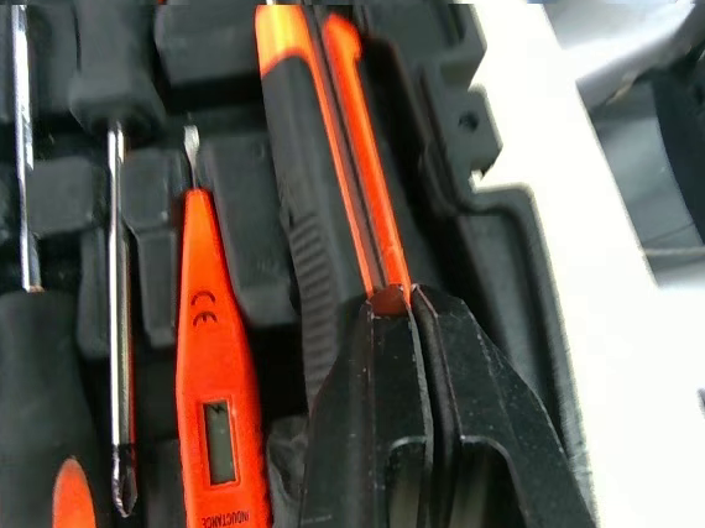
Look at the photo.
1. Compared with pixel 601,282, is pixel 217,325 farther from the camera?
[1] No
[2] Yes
1
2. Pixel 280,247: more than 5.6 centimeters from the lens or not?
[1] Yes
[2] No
1
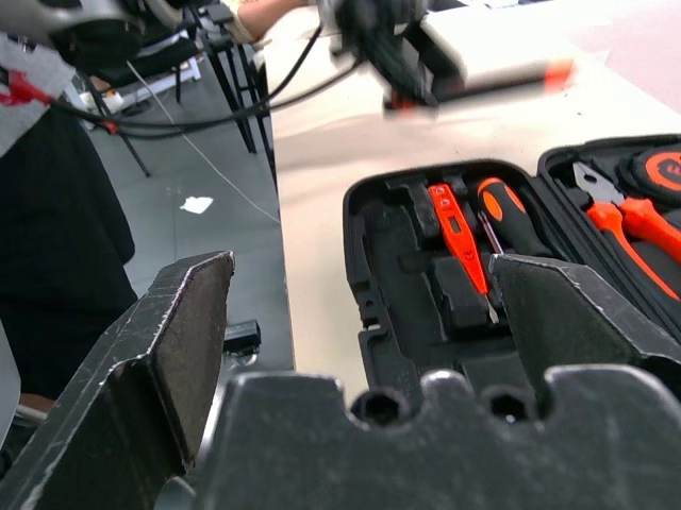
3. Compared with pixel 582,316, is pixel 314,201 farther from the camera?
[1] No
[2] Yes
2
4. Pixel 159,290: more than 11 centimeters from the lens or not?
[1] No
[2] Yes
1
